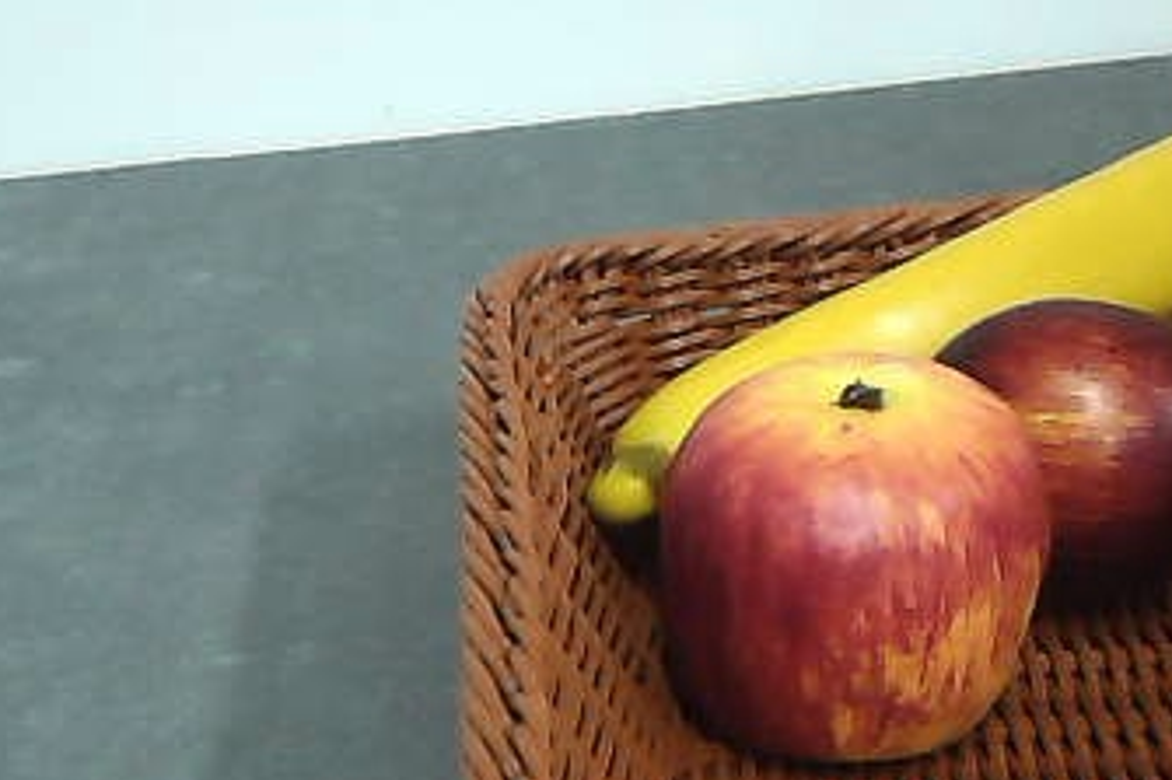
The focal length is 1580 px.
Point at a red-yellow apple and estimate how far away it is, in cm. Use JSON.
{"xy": [851, 501], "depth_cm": 26.5}
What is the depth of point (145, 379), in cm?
50.5
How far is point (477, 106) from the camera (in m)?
0.680
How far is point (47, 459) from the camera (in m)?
0.464
